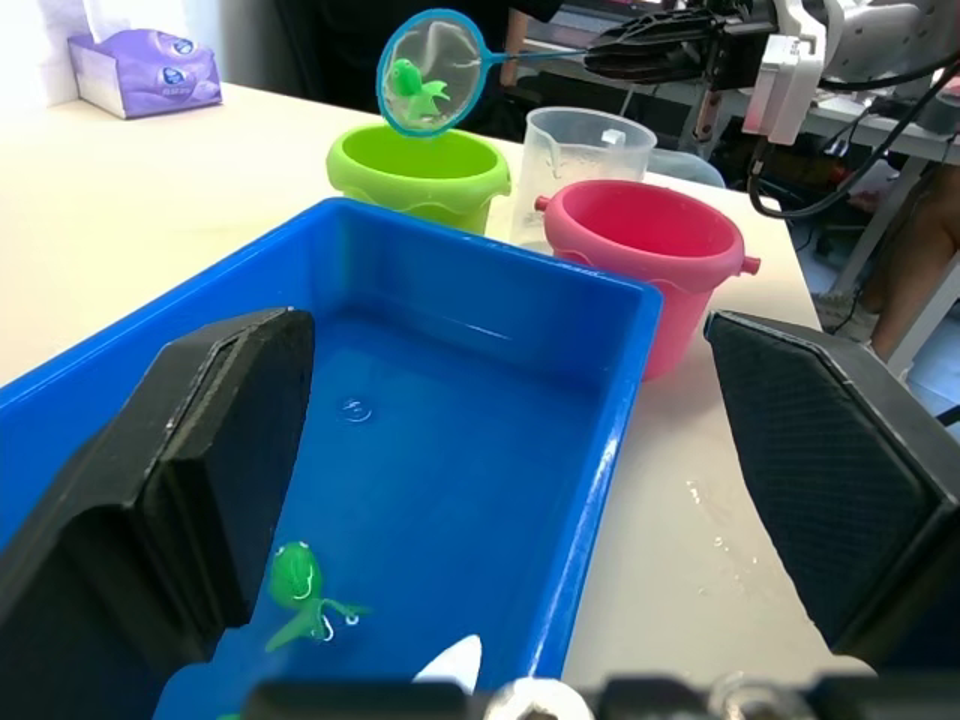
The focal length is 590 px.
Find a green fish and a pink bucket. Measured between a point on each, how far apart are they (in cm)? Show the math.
Green fish: at (408, 83), depth: about 37.2 cm
Pink bucket: at (648, 233), depth: about 38.3 cm
Gap in the image plane: about 18.1 cm
Depth gap = 38.3 - 37.2 = 1.1 cm
Straight-line distance = sqrt(gap in the image plane^2 + depth gap^2) = sqrt(18.1^2 + 1.1^2) = 18.1 cm
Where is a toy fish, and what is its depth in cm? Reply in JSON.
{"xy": [294, 585], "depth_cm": 20.9}
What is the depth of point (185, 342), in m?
0.07
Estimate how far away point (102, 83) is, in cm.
64.4
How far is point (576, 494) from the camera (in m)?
0.20
